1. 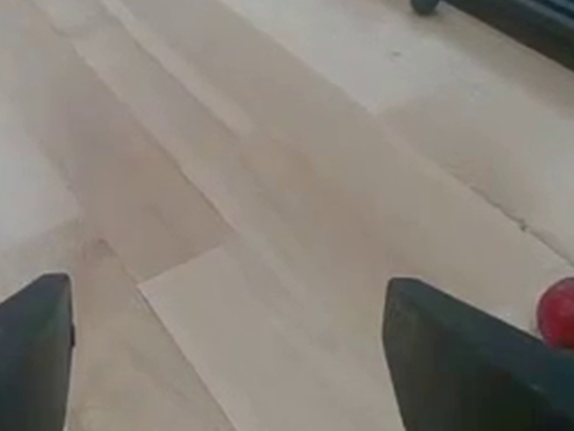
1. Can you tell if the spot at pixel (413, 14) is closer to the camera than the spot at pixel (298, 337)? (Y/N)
N
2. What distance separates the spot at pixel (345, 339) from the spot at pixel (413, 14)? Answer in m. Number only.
0.227
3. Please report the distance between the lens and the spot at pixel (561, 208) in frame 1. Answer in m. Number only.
0.300
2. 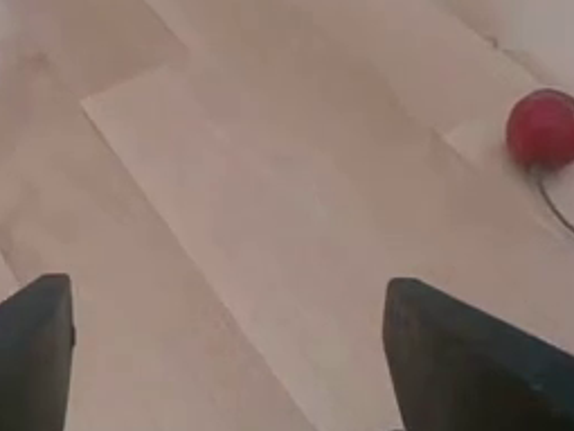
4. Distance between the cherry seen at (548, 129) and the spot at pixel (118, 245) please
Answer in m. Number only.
0.132
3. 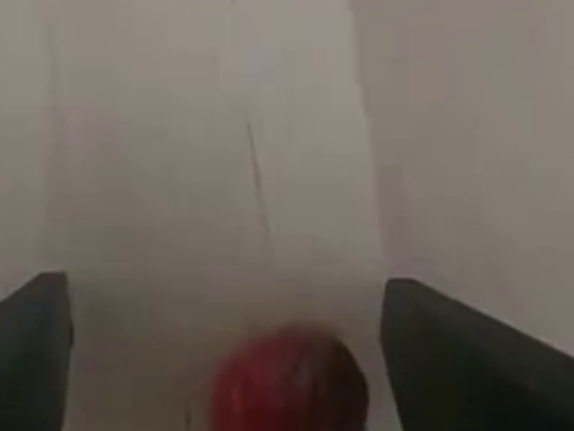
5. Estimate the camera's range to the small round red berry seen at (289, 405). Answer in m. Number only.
0.104
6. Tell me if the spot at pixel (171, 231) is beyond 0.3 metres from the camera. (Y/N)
N
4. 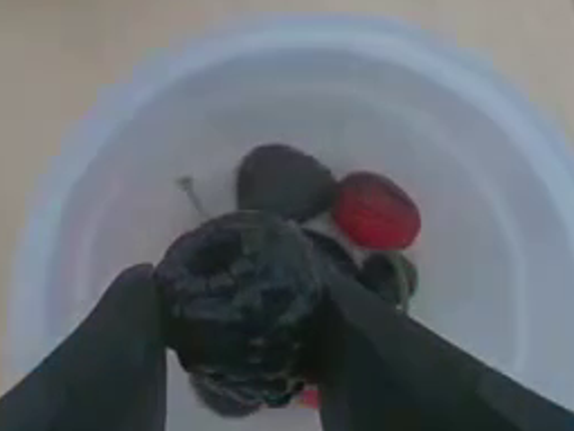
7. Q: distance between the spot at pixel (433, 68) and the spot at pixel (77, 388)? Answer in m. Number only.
0.093
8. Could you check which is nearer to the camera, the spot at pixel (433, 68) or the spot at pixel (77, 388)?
spot at pixel (77, 388)
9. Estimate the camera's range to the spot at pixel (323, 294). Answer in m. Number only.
0.100
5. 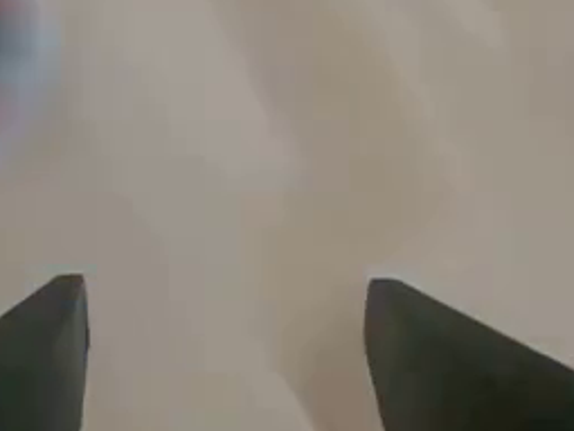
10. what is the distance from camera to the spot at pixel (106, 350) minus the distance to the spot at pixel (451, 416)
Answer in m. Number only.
0.199
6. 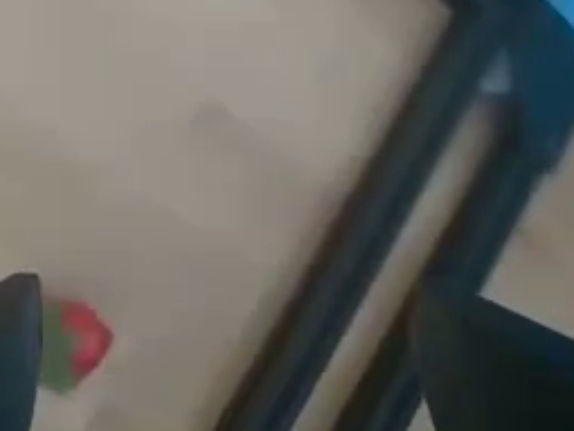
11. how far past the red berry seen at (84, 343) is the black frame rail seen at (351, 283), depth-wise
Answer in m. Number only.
0.050
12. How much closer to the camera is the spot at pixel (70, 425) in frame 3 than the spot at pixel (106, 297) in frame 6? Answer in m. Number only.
0.163
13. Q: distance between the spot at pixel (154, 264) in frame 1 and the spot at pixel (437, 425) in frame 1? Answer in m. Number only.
0.192
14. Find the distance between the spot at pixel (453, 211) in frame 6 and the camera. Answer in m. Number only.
0.343
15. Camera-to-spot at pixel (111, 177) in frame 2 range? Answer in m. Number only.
0.217
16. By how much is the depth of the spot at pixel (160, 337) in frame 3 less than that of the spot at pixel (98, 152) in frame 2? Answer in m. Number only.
0.116
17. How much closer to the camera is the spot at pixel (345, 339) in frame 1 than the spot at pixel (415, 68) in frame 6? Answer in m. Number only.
0.069
